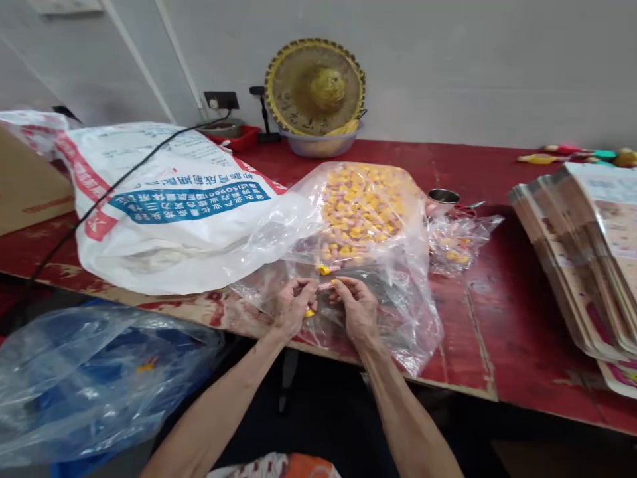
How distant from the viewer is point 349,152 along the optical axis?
0.93 m

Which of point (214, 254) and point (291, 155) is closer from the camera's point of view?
point (214, 254)

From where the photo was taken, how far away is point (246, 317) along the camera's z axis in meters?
0.40

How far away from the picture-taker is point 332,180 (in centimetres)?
62.3

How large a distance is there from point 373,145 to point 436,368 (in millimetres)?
1059

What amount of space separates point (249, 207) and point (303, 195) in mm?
142

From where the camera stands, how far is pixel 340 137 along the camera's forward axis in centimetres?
85.1

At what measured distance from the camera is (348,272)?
47.2cm

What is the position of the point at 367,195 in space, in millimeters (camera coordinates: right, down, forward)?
(132, -157, 588)

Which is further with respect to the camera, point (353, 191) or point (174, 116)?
point (174, 116)

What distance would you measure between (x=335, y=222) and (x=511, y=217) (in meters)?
0.52

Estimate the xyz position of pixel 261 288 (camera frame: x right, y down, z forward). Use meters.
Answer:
(-0.125, 0.142, 0.438)

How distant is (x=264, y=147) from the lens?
1.06 metres

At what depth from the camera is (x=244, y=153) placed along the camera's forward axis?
1.00m

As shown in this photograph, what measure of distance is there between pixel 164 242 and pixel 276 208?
30.8cm

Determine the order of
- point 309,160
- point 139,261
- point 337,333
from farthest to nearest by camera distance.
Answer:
point 309,160 → point 139,261 → point 337,333

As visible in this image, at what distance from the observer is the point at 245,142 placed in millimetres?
931

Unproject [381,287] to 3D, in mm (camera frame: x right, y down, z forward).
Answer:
(130, 137, 455)

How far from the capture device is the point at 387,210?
22.67 inches

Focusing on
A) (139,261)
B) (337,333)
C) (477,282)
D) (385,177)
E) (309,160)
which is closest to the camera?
(337,333)

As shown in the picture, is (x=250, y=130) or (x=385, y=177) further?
(x=250, y=130)

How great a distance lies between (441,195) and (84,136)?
1.12 metres

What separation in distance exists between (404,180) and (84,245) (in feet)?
2.59
